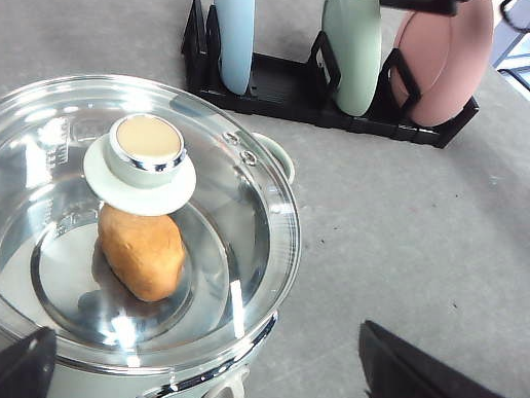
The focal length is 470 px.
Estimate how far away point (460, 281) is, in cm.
56.6
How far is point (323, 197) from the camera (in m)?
0.58
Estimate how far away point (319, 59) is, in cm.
68.2
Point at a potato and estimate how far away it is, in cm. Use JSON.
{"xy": [143, 249], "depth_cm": 34.1}
